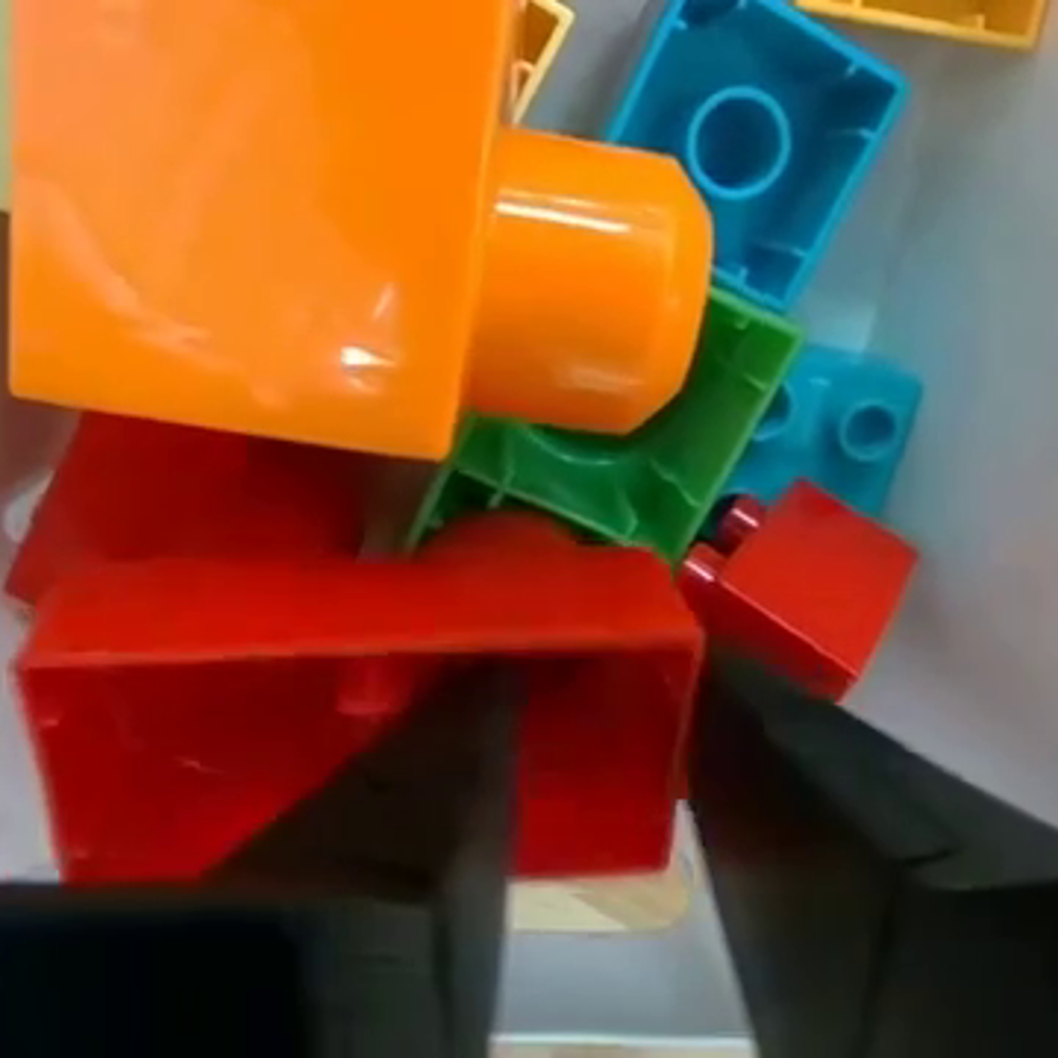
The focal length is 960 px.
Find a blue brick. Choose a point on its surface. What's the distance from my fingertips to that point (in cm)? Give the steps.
Where the fingertips would meet: at (616, 688), depth ≈ 10.9 cm
Blue brick: at (759, 98), depth ≈ 12.1 cm
Forward = object depth - fingertip depth = 12.1 - 10.9 = 1.2 cm
Right of the fingertips ≈ 2.0 cm
Down from the fingertips ≈ -7.3 cm
Straight-line distance = sqrt(forward^2 + right^2 + down^2) = sqrt(1.2^2 + 2.0^2 + (-7.3)^2) = 7.7 cm
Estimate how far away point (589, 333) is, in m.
0.08
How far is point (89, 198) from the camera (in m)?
0.08
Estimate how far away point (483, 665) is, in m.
0.10
